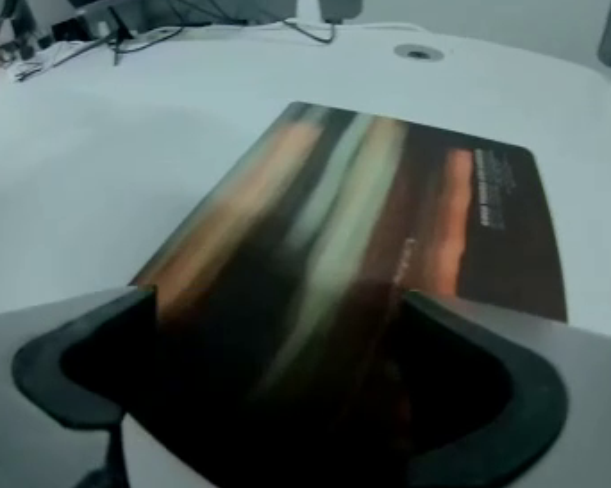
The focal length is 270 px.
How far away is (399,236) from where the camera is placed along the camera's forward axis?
0.475 feet

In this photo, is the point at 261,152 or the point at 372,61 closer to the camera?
the point at 261,152

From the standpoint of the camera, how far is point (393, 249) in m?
0.141

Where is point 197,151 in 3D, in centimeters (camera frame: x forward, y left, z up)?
(19.2, 8.5, 7.1)

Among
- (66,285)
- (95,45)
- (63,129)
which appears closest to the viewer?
(66,285)

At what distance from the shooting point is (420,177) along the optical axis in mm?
167

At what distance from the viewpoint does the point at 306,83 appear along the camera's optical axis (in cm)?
25.0

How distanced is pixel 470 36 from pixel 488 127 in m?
0.295

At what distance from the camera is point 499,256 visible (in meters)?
0.135

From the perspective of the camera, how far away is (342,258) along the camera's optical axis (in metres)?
0.139

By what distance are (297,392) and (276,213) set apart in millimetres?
90

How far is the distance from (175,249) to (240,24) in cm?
50.4

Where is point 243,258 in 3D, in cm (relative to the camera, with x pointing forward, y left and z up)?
(13.9, 3.1, -0.8)

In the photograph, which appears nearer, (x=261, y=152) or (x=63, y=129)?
(x=261, y=152)

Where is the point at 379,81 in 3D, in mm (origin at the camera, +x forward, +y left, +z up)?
(246, -83, 165)

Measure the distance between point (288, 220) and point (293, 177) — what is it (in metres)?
0.035

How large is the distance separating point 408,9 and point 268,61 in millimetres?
266

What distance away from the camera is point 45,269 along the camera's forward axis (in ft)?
0.439

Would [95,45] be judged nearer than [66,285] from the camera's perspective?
No

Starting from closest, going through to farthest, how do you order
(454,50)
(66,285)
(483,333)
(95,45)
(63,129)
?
1. (483,333)
2. (66,285)
3. (63,129)
4. (454,50)
5. (95,45)

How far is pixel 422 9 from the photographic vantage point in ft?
1.039

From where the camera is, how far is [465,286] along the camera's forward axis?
0.128 m

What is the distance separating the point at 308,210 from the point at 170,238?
0.081m
